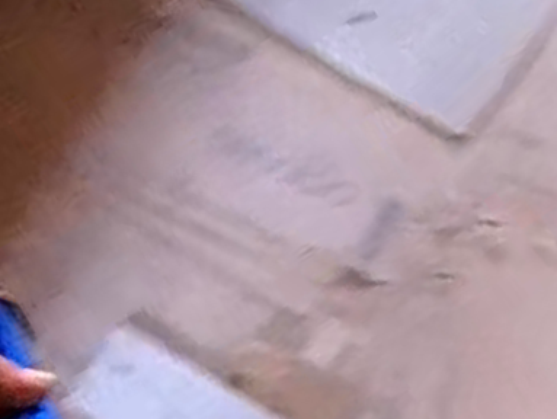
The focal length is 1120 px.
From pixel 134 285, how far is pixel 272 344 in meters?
0.230

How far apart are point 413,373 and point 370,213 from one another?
280 mm

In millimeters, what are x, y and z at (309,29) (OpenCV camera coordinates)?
(54, -318, 1988)

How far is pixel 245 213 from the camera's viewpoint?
1.821m

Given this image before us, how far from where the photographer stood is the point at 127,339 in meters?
1.687

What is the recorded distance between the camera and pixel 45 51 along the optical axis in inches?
71.54

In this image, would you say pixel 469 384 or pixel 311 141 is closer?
pixel 469 384

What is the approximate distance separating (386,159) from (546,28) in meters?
0.418

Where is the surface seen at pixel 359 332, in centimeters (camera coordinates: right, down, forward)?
(12.4, 18.8, 172.9)

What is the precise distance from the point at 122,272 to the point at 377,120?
1.713ft

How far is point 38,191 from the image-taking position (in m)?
1.785

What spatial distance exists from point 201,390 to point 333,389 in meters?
0.197

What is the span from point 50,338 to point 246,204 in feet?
1.277

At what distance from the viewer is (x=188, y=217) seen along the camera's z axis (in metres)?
1.795

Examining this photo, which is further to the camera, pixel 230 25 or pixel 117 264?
pixel 230 25

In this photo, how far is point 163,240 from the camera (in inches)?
69.36

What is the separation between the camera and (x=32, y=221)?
5.749ft

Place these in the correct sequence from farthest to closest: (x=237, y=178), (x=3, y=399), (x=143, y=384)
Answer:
(x=237, y=178) > (x=143, y=384) > (x=3, y=399)

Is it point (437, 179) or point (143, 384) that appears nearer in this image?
point (143, 384)

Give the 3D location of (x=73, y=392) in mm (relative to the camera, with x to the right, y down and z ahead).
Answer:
(-305, 272, 1660)

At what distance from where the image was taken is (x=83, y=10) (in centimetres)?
182.0

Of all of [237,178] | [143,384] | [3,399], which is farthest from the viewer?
[237,178]

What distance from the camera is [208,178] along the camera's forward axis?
1.848 m
